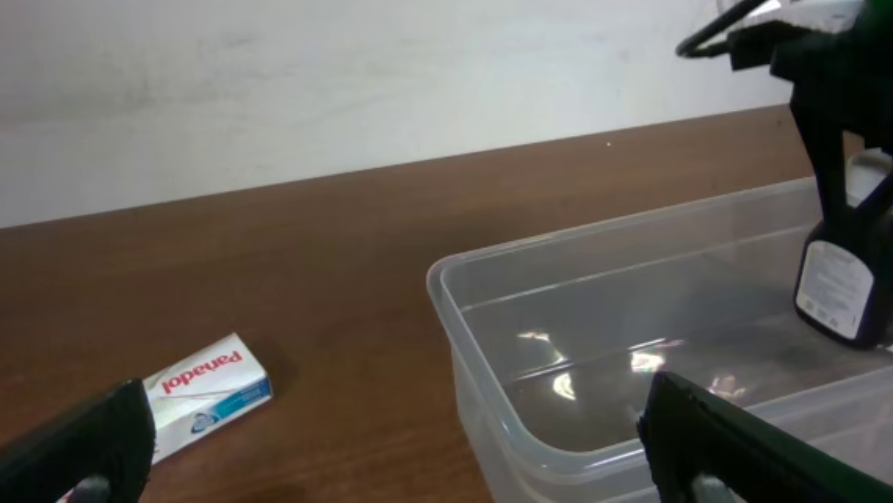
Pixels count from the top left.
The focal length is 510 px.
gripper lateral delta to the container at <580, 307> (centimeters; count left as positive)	-10.5
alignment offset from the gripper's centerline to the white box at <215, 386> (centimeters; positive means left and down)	(+11.0, +14.6)
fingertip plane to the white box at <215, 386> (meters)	0.155
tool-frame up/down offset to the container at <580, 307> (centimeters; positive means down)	+10.5
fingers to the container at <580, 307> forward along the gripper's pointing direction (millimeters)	176
